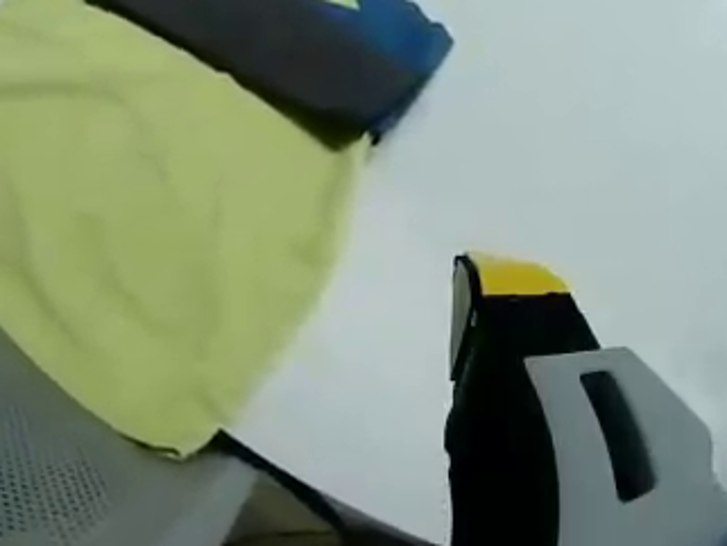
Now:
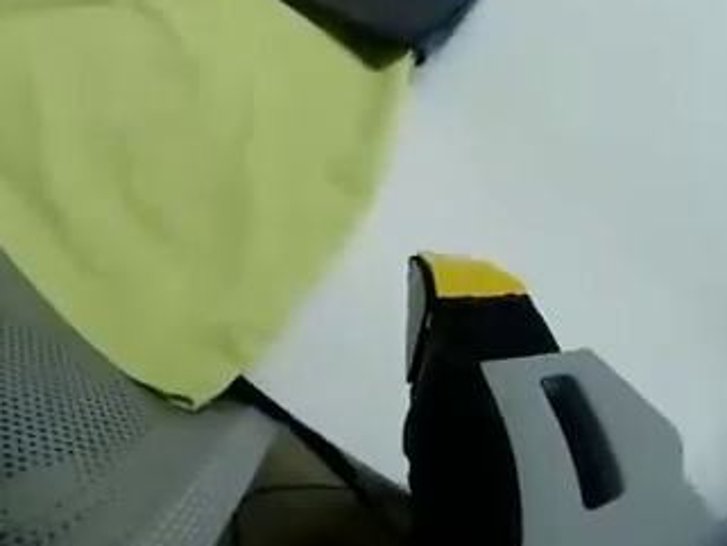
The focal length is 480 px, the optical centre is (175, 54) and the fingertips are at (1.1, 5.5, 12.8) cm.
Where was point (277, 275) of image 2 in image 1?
[246, 343]
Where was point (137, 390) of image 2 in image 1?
[124, 444]
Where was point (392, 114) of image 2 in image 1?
[350, 193]
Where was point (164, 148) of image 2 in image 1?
[139, 230]
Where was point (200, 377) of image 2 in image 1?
[186, 429]
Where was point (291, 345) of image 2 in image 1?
[264, 405]
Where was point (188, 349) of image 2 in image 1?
[172, 405]
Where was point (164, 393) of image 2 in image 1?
[151, 445]
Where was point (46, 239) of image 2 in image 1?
[34, 313]
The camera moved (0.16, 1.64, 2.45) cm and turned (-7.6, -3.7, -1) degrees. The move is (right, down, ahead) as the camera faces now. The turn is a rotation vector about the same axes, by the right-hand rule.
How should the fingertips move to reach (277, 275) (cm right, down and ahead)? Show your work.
In image 1: (246, 343)
Lens distortion: too large to triangulate
Depth by eye ~ 20.4 cm
Right of the camera ~ 4.8 cm
Down from the camera ~ 10.4 cm
From the fingertips = (right, down, depth) - fingertips = (4.8, 10.4, 20.4) - (1.1, 5.5, 12.8) = (3.7, 4.9, 7.6) cm
Between the fingers? no
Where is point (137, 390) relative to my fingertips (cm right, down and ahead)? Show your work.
In image 1: (124, 444)
Lens distortion: too large to triangulate
Depth by eye ~ 16.2 cm
Right of the camera ~ -1.6 cm
Down from the camera ~ 13.9 cm
From the fingertips = (right, down, depth) - fingertips = (-1.6, 13.9, 16.2) - (1.1, 5.5, 12.8) = (-2.7, 8.4, 3.4) cm
Between the fingers? no
